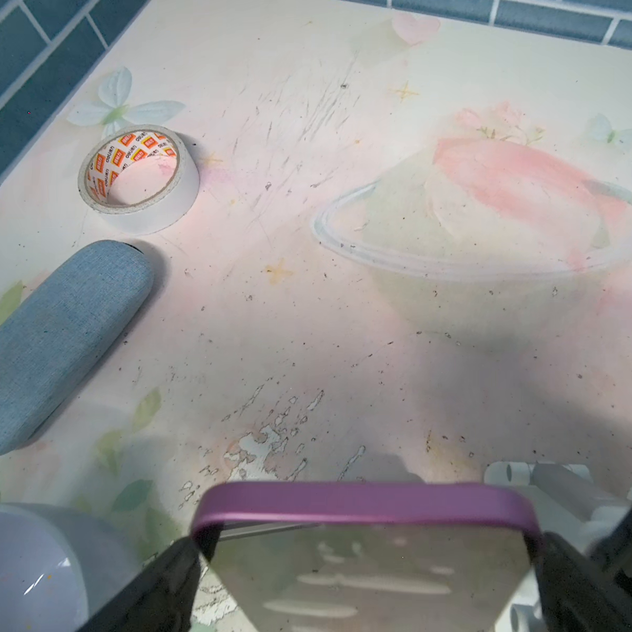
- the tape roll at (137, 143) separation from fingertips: 38.4 centimeters
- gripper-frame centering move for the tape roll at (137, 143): left: 20.4 centimeters, up: 9.7 centimeters
